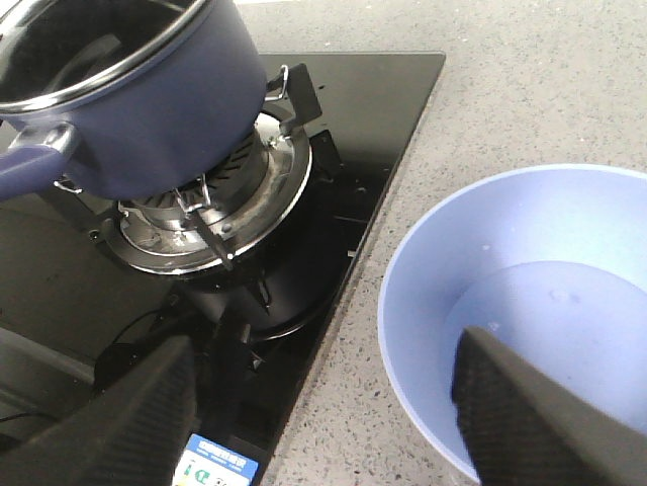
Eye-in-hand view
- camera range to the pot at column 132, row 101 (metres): 0.26
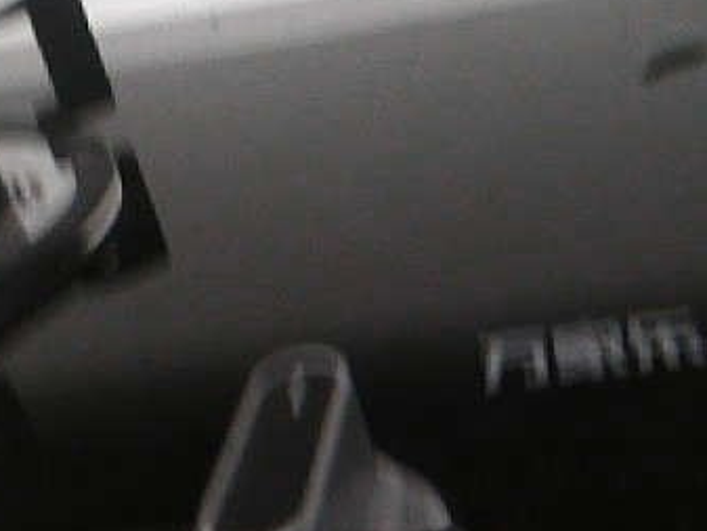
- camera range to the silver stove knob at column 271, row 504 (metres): 0.14
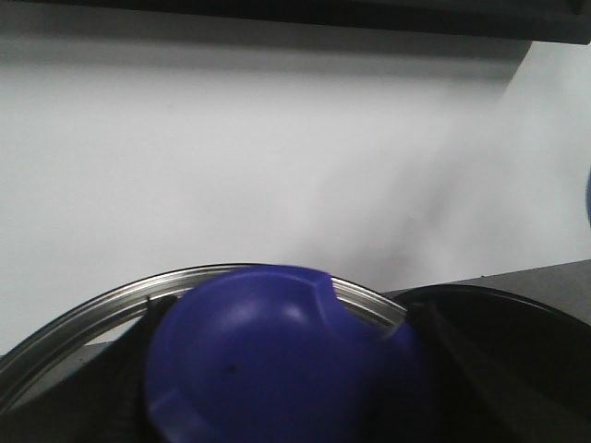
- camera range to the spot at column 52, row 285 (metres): 0.41
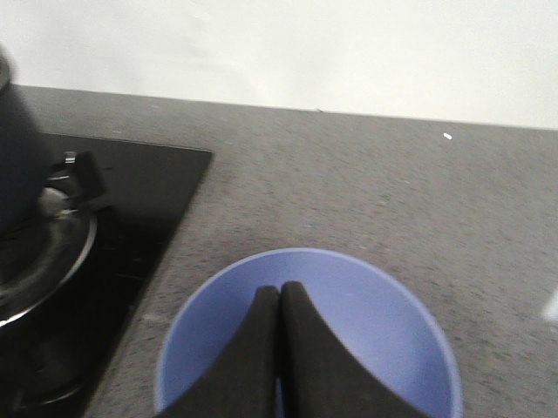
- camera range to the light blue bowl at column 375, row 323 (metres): 0.27
